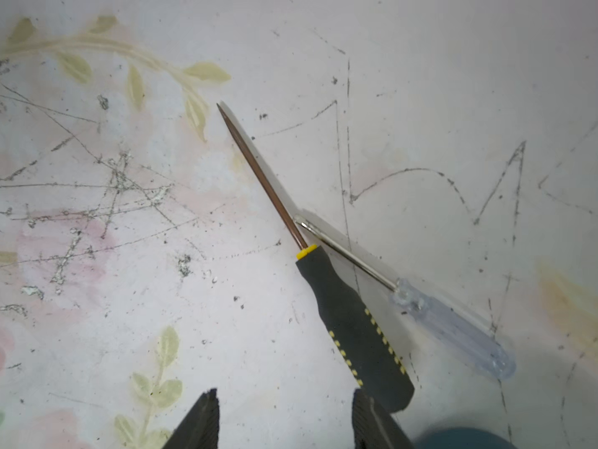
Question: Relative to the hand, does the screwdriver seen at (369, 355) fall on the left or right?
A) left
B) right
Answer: B)

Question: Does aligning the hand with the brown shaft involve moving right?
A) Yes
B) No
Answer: B)

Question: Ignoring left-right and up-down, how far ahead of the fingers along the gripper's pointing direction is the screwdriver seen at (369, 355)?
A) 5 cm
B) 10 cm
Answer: A)

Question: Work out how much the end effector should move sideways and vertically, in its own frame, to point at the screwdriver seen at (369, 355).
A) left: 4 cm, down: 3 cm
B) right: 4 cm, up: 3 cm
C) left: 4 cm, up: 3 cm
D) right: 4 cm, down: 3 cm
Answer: D)

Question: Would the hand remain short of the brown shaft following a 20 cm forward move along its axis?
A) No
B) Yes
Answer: A)

